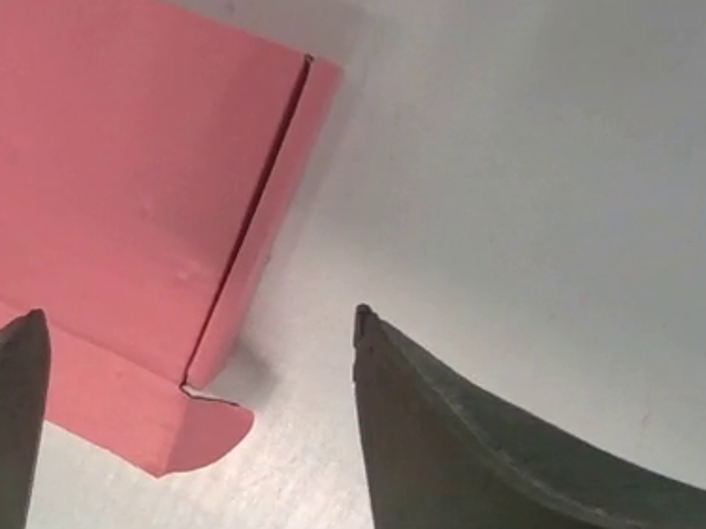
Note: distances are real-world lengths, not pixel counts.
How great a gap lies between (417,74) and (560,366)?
0.252ft

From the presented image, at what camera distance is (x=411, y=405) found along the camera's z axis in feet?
0.36

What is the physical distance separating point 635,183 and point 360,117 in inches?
2.49

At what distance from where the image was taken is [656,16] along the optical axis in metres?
0.19

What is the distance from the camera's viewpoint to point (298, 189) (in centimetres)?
20.3

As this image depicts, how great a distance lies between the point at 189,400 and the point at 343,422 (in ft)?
0.14

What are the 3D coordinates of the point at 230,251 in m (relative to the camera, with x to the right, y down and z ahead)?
(-0.028, -0.003, 0.182)

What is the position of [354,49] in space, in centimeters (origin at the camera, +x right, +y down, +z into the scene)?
(0.0, -5.2, 19.6)

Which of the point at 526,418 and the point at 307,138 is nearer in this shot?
the point at 526,418

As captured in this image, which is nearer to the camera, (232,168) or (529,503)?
(529,503)

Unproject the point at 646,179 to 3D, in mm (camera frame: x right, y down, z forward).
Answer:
(64, -19, 195)

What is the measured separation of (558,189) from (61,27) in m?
0.12

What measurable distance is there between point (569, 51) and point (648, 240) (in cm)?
4.6

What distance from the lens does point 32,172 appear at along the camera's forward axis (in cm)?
18.2

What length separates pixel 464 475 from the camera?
9.0 centimetres

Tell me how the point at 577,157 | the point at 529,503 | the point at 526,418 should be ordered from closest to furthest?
the point at 529,503 < the point at 526,418 < the point at 577,157

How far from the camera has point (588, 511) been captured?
0.237 feet

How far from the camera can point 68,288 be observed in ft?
0.61

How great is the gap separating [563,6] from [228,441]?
13.1cm

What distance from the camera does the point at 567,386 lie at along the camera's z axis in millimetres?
205

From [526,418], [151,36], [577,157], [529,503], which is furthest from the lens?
[577,157]

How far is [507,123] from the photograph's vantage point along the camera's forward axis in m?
0.20

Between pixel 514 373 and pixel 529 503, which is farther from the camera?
pixel 514 373
